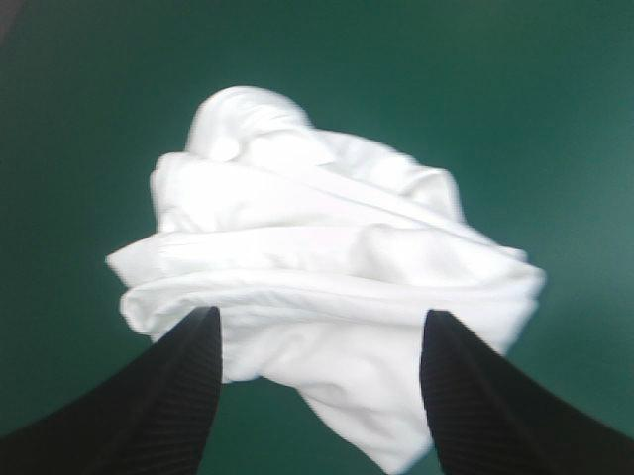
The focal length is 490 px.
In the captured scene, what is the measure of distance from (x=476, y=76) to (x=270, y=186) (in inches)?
5.19

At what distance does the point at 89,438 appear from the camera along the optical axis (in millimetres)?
66

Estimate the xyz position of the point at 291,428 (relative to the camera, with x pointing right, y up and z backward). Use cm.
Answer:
(-1.4, -12.6, -28.9)

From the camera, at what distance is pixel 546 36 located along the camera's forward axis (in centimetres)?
25.2

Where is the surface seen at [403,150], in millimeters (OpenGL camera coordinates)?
(50, 37, -281)

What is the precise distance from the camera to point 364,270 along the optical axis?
0.270 meters

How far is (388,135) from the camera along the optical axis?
0.944 feet

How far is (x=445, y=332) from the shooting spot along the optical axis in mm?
104

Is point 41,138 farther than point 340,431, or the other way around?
point 41,138

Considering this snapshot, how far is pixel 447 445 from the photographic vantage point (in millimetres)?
102

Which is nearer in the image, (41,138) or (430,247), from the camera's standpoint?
(430,247)

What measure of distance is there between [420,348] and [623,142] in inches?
5.48

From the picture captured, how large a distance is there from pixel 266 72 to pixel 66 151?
218mm

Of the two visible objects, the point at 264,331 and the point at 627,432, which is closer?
the point at 627,432

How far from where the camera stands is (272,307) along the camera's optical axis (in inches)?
11.15

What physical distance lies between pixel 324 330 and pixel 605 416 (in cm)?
14.1

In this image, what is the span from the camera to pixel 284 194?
294 mm

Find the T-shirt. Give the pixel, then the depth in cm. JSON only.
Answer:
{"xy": [327, 248], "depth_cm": 27.6}
